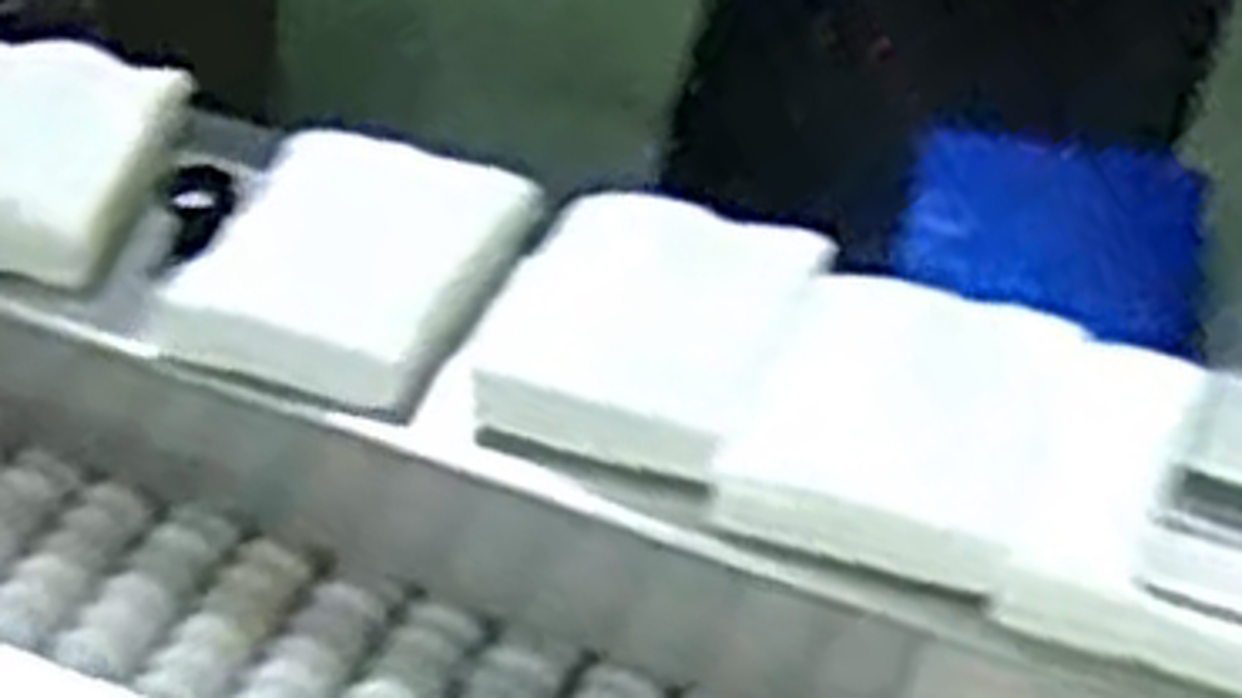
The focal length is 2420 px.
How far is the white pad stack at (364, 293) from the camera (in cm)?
67.9
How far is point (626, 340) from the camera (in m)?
0.648
